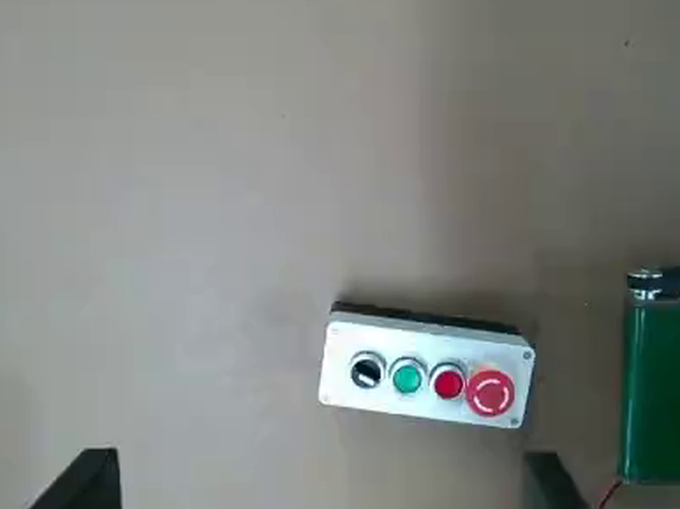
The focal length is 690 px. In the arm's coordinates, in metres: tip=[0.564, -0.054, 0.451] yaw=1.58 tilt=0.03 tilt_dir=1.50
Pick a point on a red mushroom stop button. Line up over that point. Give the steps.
Red mushroom stop button: pixel (490, 393)
Spot straight below the gripper: (346, 231)
Error right in the image ≈ 0.114 m
Error up in the image ≈ -0.120 m
Image right, in the arm's axes = (cos(yaw), sin(yaw)) = (cos(1.58), sin(1.58)) = (-0.009, 1.000)
Image up, in the arm's axes = (-sin(yaw), cos(yaw)) = (-1.000, -0.009)
Move = error right · image right + error up · image up = 0.114 · (-0.009, 1.000) + (-0.120) · (-1.000, -0.009) = (0.119, 0.115) m
Goal = tip + move = (0.564, -0.054) + (0.119, 0.115) = (0.683, 0.061) m
Length of the move = √(0.119² + 0.115²) = 0.165 m
Lined up already (within 0.02 m)? 0.165 ≥ 0.02, so no
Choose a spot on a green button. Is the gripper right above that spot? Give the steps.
Green button: pixel (407, 376)
Spot straight below the gripper: (346, 231)
Error right in the image ≈ 0.049 m
Error up in the image ≈ -0.107 m
Image right, in the arm's axes = (cos(yaw), sin(yaw)) = (cos(1.58), sin(1.58)) = (-0.009, 1.000)
Image up, in the arm's axes = (-sin(yaw), cos(yaw)) = (-1.000, -0.009)
Move = error right · image right + error up · image up = 0.049 · (-0.009, 1.000) + (-0.107) · (-1.000, -0.009) = (0.107, 0.050) m
Goal = tip + move = (0.564, -0.054) + (0.107, 0.050) = (0.671, -0.004) m
Length of the move = √(0.107² + 0.050²) = 0.118 m
Lined up (within 0.02 m)? 0.118 ≥ 0.02, so no
